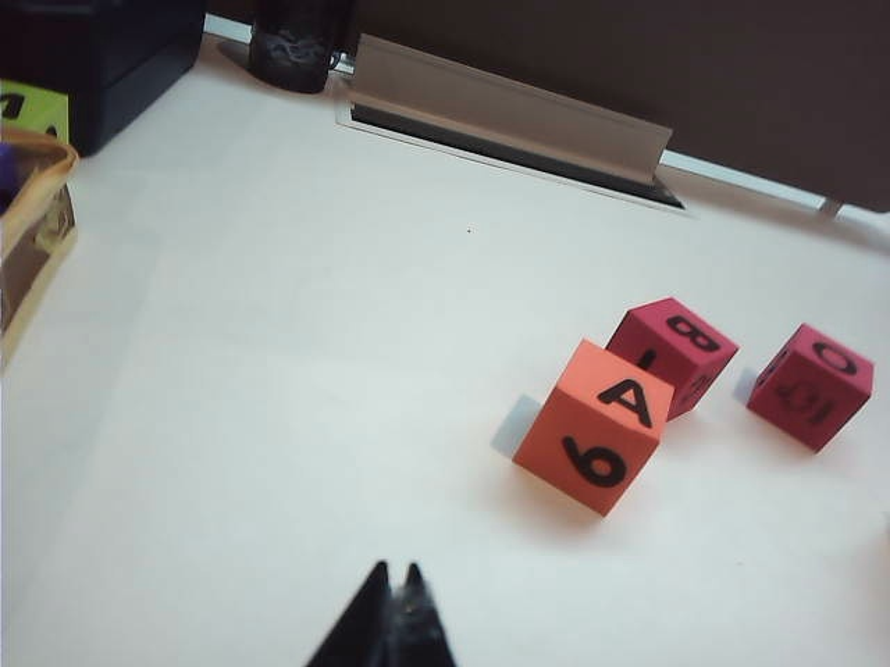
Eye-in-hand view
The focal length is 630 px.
With respect to the green block at pixel (29,107), the pink-red block at pixel (659,336) is positioned to the right in the frame.
In image terms, the vertical direction the pink-red block at pixel (659,336) must move to reach the green block at pixel (29,107) is up.
